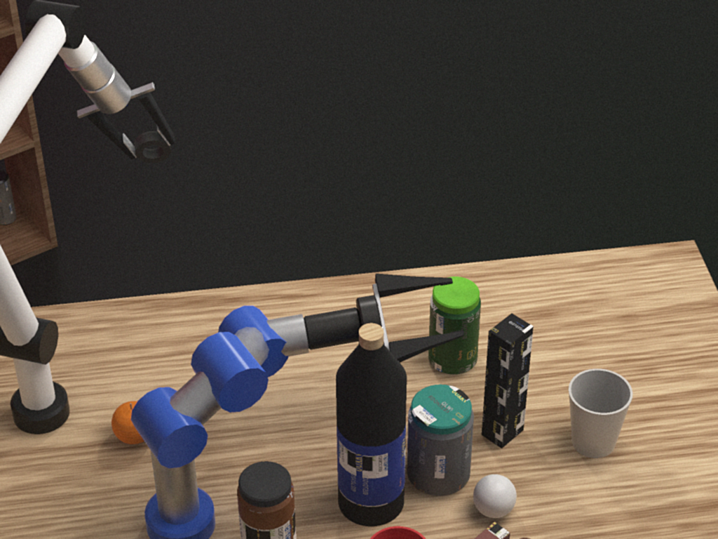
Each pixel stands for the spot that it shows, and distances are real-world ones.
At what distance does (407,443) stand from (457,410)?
0.311 feet

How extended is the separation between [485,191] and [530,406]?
1.794 metres

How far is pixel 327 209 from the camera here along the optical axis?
3.960m

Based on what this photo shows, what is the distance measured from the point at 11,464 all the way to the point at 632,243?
6.721 feet

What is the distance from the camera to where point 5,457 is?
2192 millimetres

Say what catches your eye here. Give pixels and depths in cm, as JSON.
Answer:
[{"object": "ball", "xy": [494, 495], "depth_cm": 207.3}]

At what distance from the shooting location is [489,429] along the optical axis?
7.204ft

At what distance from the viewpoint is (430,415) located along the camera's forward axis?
2063mm

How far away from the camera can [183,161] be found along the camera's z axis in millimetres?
4105

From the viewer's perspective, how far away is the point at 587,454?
2.184 m

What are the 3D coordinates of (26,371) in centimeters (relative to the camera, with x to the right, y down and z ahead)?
(-44.8, 13.7, 216.0)

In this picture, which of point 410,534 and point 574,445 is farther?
point 574,445

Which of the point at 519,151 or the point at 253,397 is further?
the point at 519,151

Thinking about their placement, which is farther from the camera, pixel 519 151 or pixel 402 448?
pixel 519 151

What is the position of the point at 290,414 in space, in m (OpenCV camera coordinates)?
(-0.096, 0.203, 2.250)

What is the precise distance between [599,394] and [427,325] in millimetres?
307

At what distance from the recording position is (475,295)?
2232mm

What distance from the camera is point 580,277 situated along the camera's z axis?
2.460 m
